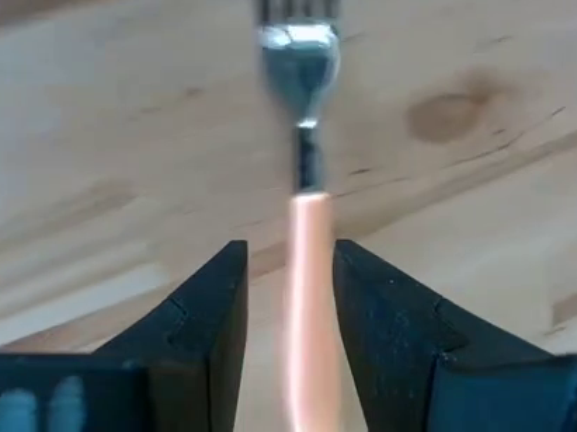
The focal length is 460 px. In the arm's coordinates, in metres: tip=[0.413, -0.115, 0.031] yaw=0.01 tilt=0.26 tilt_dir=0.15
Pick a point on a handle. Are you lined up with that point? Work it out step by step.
Handle: at (303, 264)
Spot straight below the gripper: (253, 203)
Error right in the picture ≈ 0.017 m
Error up in the picture ≈ -0.022 m
Picture right, in the arm's axes = (cos(yaw), sin(yaw)) = (cos(0.01), sin(0.01)) = (1.000, 0.010)
Picture up, in the arm's axes = (-sin(yaw), cos(yaw)) = (-0.010, 1.000)
Move = error right × picture right + error up × picture up = 0.017 × (1.000, 0.010) + (-0.022) × (-0.010, 1.000) = (0.017, -0.022) m
Goal = tip + move = (0.413, -0.115) + (0.017, -0.022) = (0.430, -0.137) m
Length of the move = √(0.017² + (-0.022)²) = 0.028 m
Lined up (within 0.02 m)? 0.028 ≥ 0.02, so no
